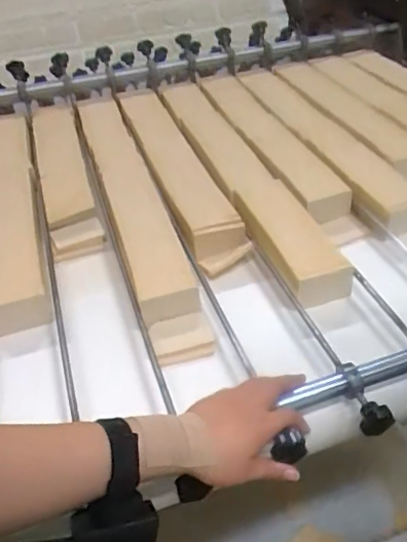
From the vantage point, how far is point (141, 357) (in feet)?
2.367

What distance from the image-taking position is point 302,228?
2.793 ft

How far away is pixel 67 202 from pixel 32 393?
0.330 metres

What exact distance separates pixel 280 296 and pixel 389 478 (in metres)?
0.848

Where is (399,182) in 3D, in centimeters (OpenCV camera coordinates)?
(32.2, -14.6, 92.9)

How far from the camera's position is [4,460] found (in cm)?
46.0

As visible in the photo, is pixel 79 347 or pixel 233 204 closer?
pixel 79 347

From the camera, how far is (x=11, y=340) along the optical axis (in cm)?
74.7

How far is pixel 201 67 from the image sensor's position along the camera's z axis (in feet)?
4.529

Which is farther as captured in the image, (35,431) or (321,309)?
(321,309)

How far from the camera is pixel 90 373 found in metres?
0.761

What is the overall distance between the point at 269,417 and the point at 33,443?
0.220m

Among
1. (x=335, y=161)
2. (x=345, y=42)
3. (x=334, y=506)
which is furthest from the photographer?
(x=334, y=506)

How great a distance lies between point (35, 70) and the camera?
1.340m

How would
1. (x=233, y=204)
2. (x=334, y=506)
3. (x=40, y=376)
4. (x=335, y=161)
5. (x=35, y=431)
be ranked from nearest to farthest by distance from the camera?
(x=35, y=431)
(x=40, y=376)
(x=233, y=204)
(x=335, y=161)
(x=334, y=506)

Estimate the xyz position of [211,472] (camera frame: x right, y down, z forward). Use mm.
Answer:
(7, 177, 515)

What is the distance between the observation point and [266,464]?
54.6 cm

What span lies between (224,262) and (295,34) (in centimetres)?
77.1

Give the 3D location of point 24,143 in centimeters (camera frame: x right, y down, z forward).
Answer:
(-33.9, -24.3, 109.6)

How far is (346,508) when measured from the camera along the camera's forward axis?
136.4 cm

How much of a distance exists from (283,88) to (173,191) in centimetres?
37.7

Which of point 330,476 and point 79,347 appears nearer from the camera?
point 79,347

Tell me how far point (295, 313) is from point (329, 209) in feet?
0.763
